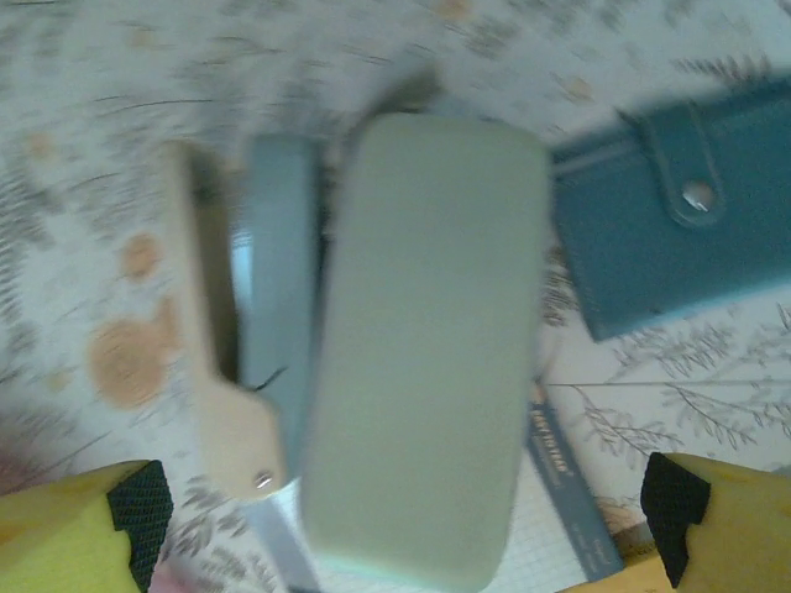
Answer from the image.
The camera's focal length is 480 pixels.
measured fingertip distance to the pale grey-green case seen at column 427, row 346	2.9 in.
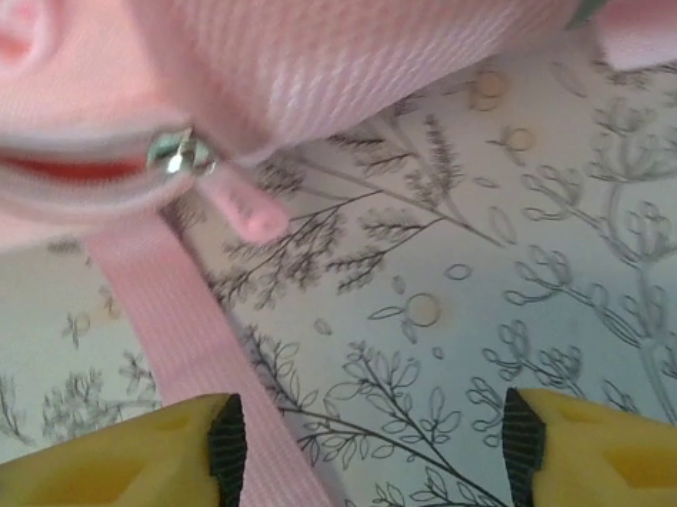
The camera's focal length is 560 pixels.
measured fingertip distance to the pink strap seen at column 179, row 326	3.6 in.
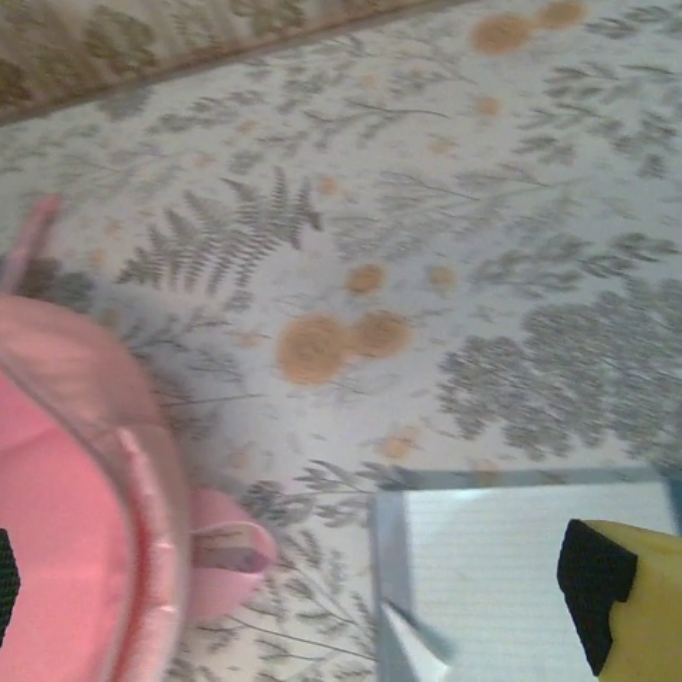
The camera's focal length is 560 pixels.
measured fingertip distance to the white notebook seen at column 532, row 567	8.2 in.
